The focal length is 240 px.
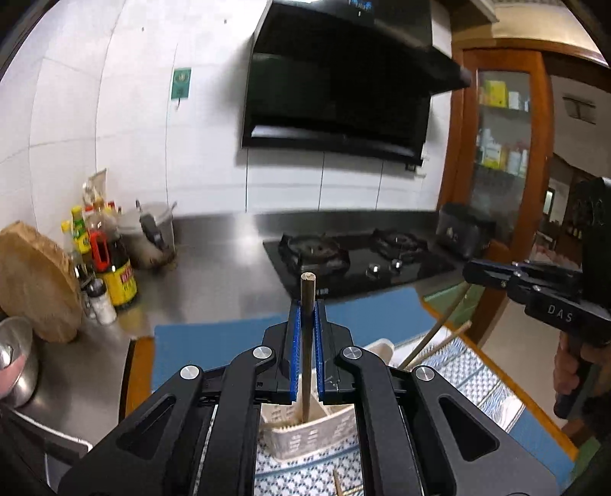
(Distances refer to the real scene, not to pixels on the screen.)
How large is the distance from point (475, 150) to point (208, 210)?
1474 mm

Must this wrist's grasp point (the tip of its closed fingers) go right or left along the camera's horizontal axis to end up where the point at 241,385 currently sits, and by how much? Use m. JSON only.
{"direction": "left", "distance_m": 0.020}

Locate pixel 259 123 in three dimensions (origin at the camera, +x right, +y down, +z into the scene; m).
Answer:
(-0.179, -0.453, 0.771)

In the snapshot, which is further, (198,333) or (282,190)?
(282,190)

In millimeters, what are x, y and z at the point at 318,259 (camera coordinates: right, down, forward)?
(36, 42, 799)

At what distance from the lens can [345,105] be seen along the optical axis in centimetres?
82.1

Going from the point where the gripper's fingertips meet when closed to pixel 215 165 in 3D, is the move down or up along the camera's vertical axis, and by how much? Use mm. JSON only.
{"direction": "up", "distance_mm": 348}

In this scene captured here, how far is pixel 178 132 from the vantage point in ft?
2.326

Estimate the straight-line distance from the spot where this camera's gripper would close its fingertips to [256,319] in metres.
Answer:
0.411

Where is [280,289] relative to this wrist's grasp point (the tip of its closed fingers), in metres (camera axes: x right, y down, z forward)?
(-0.080, 0.090, 0.554)

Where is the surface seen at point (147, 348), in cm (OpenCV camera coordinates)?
(-34.7, 22.2, 38.7)

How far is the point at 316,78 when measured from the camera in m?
0.726

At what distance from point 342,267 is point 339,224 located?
1.113 feet

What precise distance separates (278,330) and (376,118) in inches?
41.05

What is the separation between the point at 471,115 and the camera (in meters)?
0.991

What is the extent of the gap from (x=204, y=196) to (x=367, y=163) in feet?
2.462

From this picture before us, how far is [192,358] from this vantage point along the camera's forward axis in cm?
38.2

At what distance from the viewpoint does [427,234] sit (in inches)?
49.51

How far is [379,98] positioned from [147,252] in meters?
1.083

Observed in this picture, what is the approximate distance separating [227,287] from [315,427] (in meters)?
0.526

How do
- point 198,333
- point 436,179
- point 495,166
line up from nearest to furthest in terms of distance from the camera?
point 198,333 < point 495,166 < point 436,179

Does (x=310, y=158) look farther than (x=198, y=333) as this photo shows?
Yes

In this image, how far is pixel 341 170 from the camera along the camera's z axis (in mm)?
1024

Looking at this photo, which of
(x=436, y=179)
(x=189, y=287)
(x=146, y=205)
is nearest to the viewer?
(x=189, y=287)

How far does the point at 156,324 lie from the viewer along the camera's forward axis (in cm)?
46.8

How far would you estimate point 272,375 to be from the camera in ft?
0.235

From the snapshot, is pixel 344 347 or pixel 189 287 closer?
pixel 344 347
